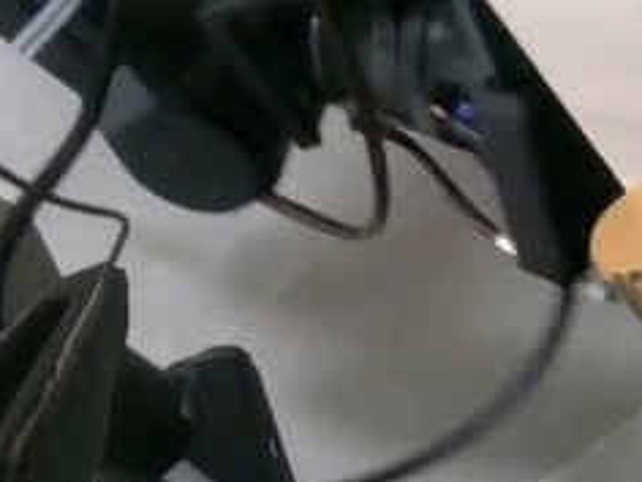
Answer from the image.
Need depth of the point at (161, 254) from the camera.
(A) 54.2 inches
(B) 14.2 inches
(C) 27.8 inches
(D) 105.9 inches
C
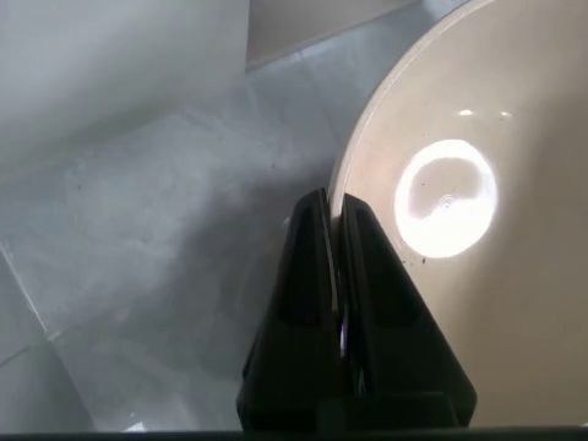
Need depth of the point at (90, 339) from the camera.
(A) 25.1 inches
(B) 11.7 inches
A
